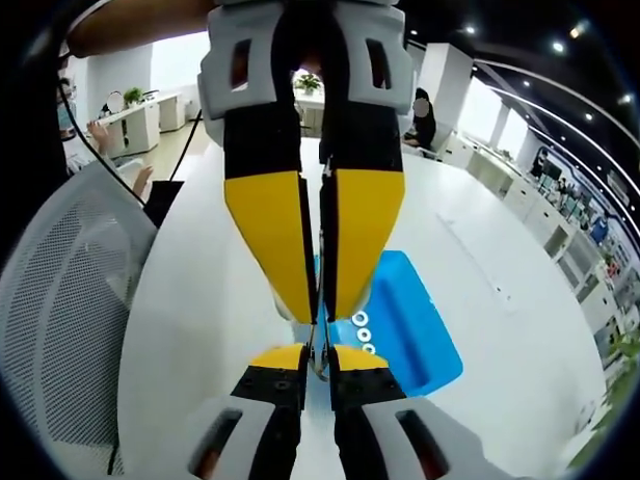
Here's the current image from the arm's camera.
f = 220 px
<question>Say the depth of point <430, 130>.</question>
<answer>71.1 inches</answer>
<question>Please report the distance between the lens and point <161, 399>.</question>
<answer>4.9 inches</answer>
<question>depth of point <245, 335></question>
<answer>8.0 inches</answer>
